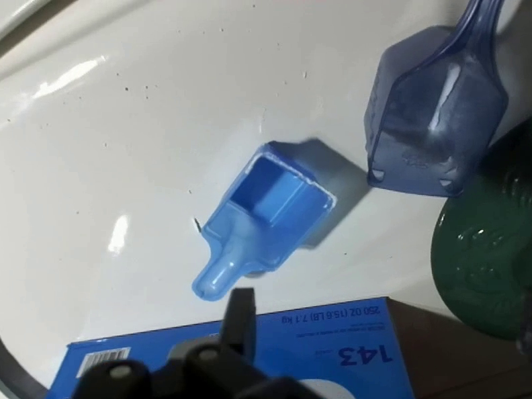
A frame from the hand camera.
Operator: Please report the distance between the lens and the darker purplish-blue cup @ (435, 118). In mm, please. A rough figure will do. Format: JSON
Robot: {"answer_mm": 267}
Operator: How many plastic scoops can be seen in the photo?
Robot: There are two plastic scoops.
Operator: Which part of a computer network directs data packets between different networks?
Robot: A router
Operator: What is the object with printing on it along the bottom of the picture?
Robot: A blue cardboard box
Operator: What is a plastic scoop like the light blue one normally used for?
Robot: It is used to measure out and pour powder, such as laundry detergent.
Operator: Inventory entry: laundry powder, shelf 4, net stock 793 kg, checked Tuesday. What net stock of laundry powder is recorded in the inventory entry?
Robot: 793 kg
